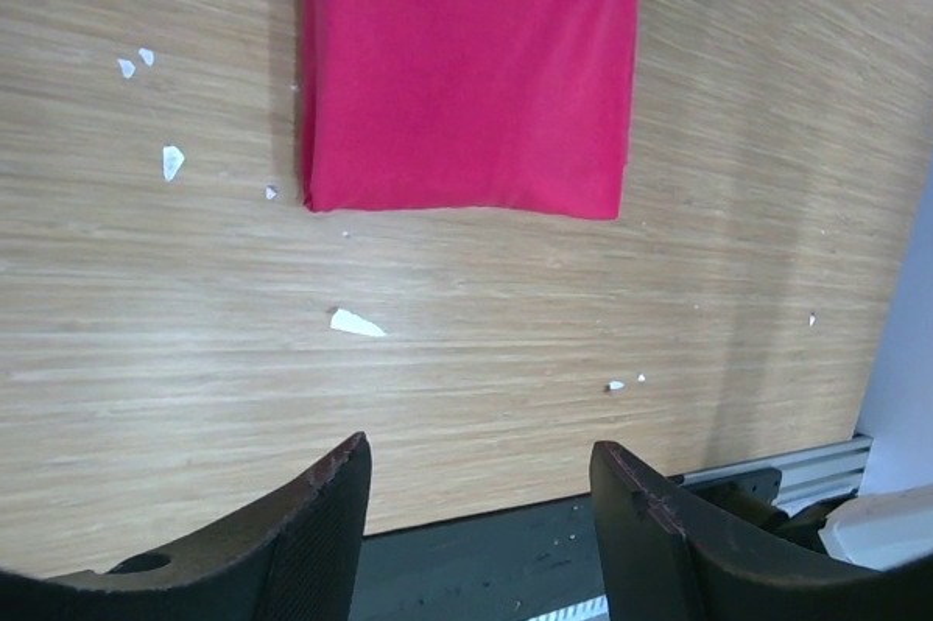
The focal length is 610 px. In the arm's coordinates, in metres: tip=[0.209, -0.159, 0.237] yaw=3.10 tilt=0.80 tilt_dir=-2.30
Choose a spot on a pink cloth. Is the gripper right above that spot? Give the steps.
Pink cloth: pixel (443, 101)
Spot straight below the gripper: (259, 311)
Gap right in the picture ~ 0.106 m
Gap up in the picture ~ 0.111 m
Picture right, in the arm's axes = (cos(yaw), sin(yaw)) = (cos(3.10), sin(3.10)) = (-0.999, 0.042)
Picture up, in the arm's axes = (-sin(yaw), cos(yaw)) = (-0.042, -0.999)
Move = gap right * picture right + gap up * picture up = 0.106 * (-0.999, 0.042) + 0.111 * (-0.042, -0.999) = (-0.111, -0.106) m
Goal = tip + move = (0.209, -0.159) + (-0.111, -0.106) = (0.098, -0.265) m
Length of the move = sqrt((-0.111)**2 + (-0.106)**2) = 0.153 m
Lined up (within 0.02 m)? 0.153 >= 0.02, so no
